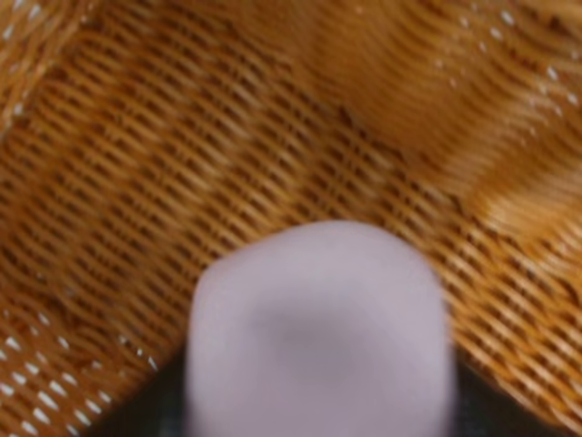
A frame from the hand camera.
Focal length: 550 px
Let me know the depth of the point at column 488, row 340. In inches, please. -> 7.5
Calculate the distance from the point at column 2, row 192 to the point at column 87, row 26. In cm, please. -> 6.3
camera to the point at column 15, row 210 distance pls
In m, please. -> 0.192
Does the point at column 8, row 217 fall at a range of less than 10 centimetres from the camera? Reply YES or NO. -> NO.
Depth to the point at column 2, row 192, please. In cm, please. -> 19.1
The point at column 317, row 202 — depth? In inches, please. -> 7.4
